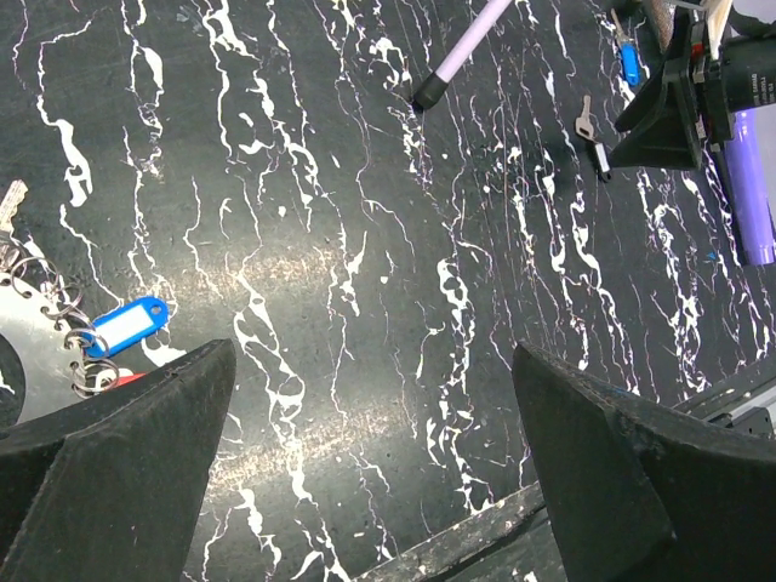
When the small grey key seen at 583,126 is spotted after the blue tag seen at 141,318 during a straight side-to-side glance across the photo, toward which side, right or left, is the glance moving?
right
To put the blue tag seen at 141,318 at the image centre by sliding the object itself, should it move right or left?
right
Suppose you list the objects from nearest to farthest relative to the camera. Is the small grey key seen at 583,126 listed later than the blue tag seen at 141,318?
yes
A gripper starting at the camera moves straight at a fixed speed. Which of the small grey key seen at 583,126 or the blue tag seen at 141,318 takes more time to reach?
the small grey key
